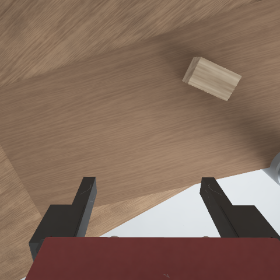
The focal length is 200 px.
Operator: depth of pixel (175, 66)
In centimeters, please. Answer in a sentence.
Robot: Pixel (175, 66) is at a depth of 33.5cm.
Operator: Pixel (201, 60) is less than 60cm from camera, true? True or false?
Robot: true
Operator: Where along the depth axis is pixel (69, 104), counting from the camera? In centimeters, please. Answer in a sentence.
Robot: From the viewpoint of this photo, pixel (69, 104) is 35.8cm away.
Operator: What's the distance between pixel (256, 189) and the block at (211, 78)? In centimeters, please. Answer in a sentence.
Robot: The distance separating pixel (256, 189) and the block at (211, 78) is roughly 128.5cm.
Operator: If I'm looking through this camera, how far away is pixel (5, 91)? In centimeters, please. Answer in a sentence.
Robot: The z-distance from the camera to pixel (5, 91) is 34.9cm.
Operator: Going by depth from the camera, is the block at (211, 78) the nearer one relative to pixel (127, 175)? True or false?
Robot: true
